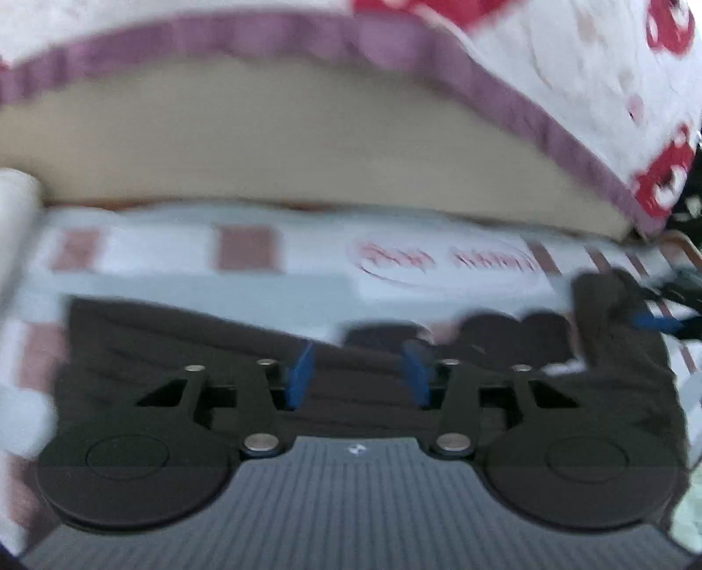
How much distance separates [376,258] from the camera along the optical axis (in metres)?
0.365

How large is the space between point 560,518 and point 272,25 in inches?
13.94

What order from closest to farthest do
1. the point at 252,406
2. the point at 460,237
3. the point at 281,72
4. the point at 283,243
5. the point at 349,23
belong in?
the point at 252,406
the point at 349,23
the point at 281,72
the point at 283,243
the point at 460,237

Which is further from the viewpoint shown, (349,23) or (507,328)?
(507,328)

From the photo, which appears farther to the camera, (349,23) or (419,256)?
(419,256)

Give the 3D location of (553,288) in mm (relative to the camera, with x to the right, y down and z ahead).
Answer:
(292, 14, 429)

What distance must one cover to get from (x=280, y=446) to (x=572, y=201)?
616 mm

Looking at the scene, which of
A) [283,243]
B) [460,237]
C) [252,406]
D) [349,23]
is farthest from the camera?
[460,237]

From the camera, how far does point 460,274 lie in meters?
0.387

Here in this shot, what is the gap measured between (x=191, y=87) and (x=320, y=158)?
0.557ft

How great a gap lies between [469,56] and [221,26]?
0.252 meters

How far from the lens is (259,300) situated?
0.291 metres

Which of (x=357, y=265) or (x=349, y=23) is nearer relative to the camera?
(x=349, y=23)

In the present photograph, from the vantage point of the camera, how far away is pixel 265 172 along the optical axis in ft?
1.191

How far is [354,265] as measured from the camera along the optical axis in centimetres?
35.0

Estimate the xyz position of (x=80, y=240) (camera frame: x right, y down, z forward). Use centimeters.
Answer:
(-30.6, -4.2, 26.9)

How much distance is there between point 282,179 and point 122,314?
0.777 ft

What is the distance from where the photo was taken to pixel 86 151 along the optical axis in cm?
26.7

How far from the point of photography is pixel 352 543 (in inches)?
1.47

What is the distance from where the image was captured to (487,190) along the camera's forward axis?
44.7 centimetres

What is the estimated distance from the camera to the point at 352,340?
28.4 cm

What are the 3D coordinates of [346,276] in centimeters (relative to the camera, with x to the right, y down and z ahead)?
(-1.0, -0.3, 33.7)

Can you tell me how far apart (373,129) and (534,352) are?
11.92 inches
